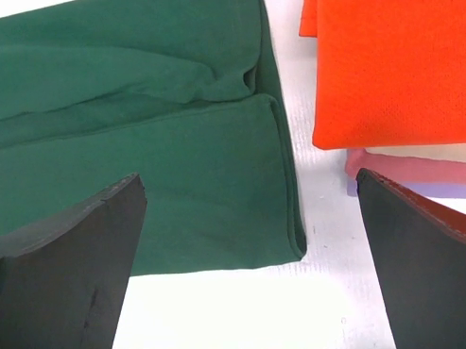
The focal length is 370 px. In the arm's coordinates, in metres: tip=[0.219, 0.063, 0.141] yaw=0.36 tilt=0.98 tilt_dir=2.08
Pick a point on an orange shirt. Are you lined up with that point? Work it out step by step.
Orange shirt: pixel (432, 26)
Spot straight below the gripper: (291, 172)
Error right in the picture ~ 0.079 m
Error up in the picture ~ 0.070 m
Picture right, in the arm's axes = (cos(yaw), sin(yaw)) = (cos(0.36), sin(0.36)) = (0.936, 0.352)
Picture up, in the arm's axes = (-sin(yaw), cos(yaw)) = (-0.352, 0.936)
Move = error right * picture right + error up * picture up = 0.079 * (0.936, 0.352) + 0.070 * (-0.352, 0.936) = (0.049, 0.093) m
Target = tip + move = (0.219, 0.063) + (0.049, 0.093) = (0.268, 0.156) m
Distance to move = sqrt(0.049**2 + 0.093**2) = 0.105 m
Lined up (within 0.02 m)? 0.105 >= 0.02, so no
